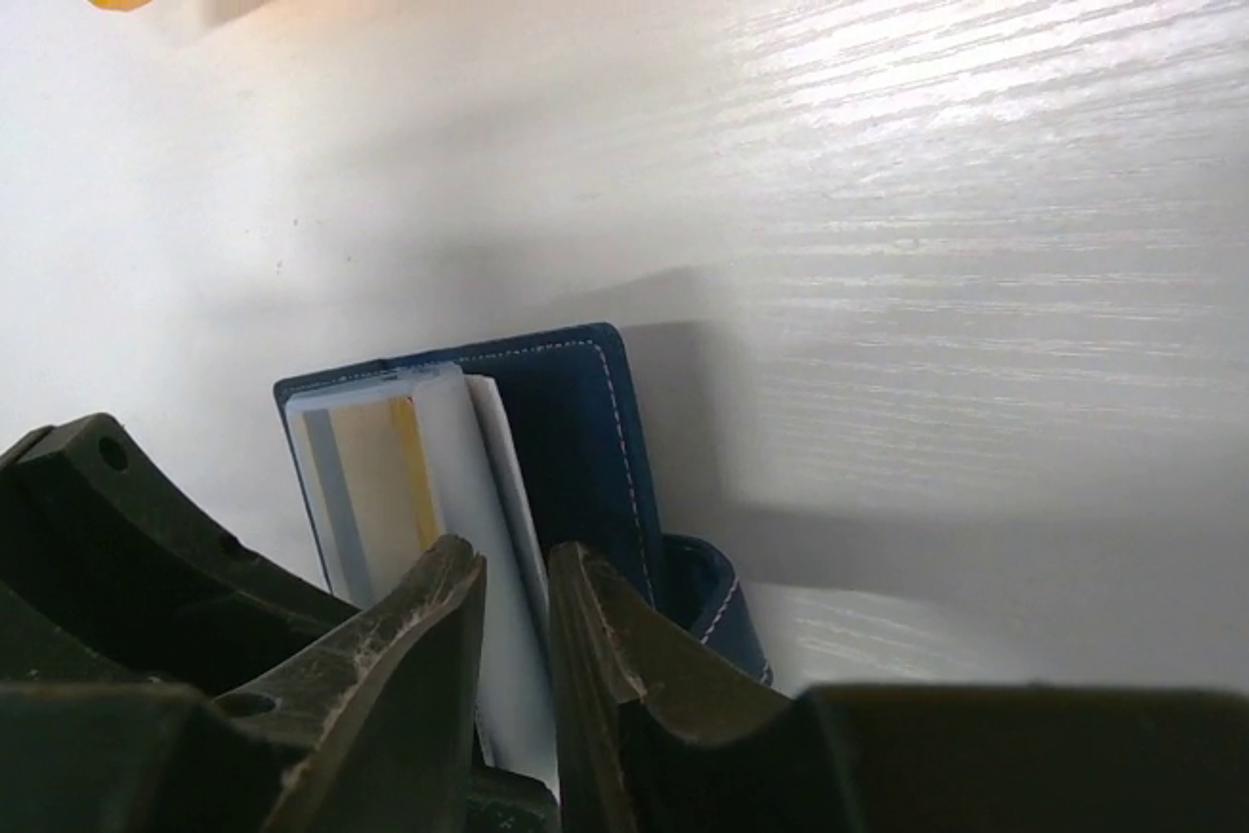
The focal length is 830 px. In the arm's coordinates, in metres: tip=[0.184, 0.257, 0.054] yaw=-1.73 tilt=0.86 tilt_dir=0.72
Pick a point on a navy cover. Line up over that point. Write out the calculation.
Navy cover: at (585, 440)
Going straight down, the gripper lands at: (633, 495)
Error right in the picture ≈ -0.015 m
Error up in the picture ≈ 0.008 m
Picture right, in the arm's axes = (cos(yaw), sin(yaw)) = (cos(-1.73), sin(-1.73)) = (-0.159, -0.987)
Picture up, in the arm's axes = (-sin(yaw), cos(yaw)) = (0.987, -0.159)
Move = error right × picture right + error up × picture up = -0.015 × (-0.159, -0.987) + 0.008 × (0.987, -0.159) = (0.010, 0.014) m
New position = tip + move = (0.184, 0.257) + (0.010, 0.014) = (0.194, 0.271) m
Length of the move = √(0.010² + 0.014²) = 0.017 m
Lined up already (within 0.02 m)? 0.017 < 0.02, so yes
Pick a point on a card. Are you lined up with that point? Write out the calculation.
Card: at (394, 488)
Going straight down, the gripper lands at: (633, 495)
Error right in the picture ≈ -0.046 m
Error up in the picture ≈ -0.003 m
Picture right, in the arm's axes = (cos(yaw), sin(yaw)) = (cos(-1.73), sin(-1.73)) = (-0.159, -0.987)
Picture up, in the arm's axes = (-sin(yaw), cos(yaw)) = (0.987, -0.159)
Move = error right × picture right + error up × picture up = -0.046 × (-0.159, -0.987) + (-0.003) × (0.987, -0.159) = (0.004, 0.046) m
New position = tip + move = (0.184, 0.257) + (0.004, 0.046) = (0.188, 0.303) m
Length of the move = √(0.004² + 0.046²) = 0.046 m
Lined up (within 0.02 m)? 0.046 ≥ 0.02, so no
